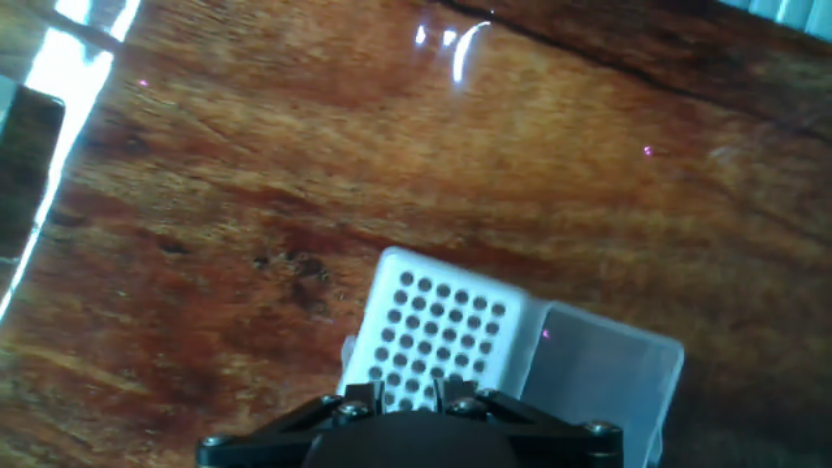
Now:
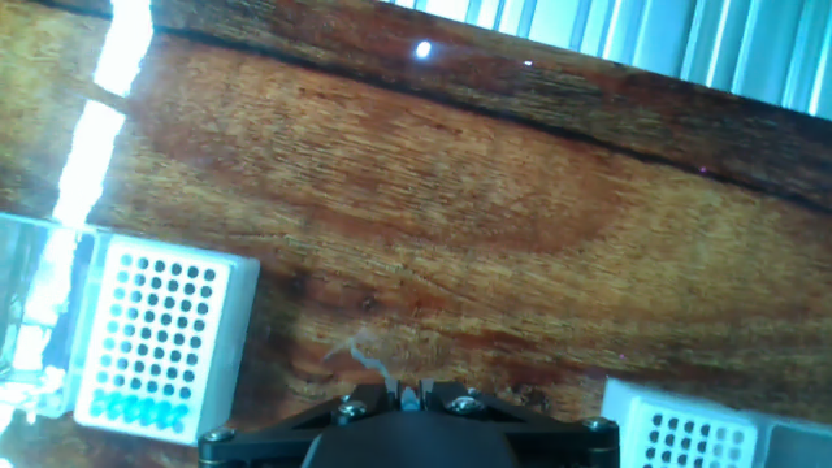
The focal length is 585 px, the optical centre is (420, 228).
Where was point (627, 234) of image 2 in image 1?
[436, 95]
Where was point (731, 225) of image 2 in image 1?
[555, 95]
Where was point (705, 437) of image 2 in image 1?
[460, 305]
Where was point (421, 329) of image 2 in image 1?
[190, 178]
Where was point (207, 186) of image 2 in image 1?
out of view
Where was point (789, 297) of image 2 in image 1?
[614, 182]
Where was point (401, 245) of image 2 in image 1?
[177, 81]
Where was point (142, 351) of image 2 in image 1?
out of view
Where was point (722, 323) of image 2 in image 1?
[532, 204]
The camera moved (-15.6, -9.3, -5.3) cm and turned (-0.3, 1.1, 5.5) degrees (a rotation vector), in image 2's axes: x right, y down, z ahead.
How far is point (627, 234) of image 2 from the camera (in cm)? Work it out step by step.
Match in image 1: (436, 95)
Lens distortion: small
Without the rotation = (436, 95) rotated by (0.3, -1.1, -5.5) degrees = (412, 91)
Disparity in x = 412 - 627 = -215 px
Pixels from centre = 412 - 420 = -8 px
Depth = (focal length * move right - pixels from centre * move ahead) / disparity = (585 * (-15.6) - (-8) * (-5.3)) / (-215) = (-9126 - 42.4) / (-215) = -9168.4 / (-215) = 42.6 cm
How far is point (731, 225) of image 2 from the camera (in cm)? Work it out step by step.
Match in image 1: (555, 95)
Lens distortion: small
Without the rotation = (555, 95) rotated by (0.3, -1.1, -5.5) degrees = (530, 81)
Disparity in x = 530 - 731 = -201 px
Pixels from centre = 530 - 420 = 110 px
Depth = (focal length * move right - pixels from centre * move ahead) / disparity = (585 * (-15.6) - 110 * (-5.3)) / (-201) = (-9126 - (-583)) / (-201) = -8543 / (-201) = 42.5 cm
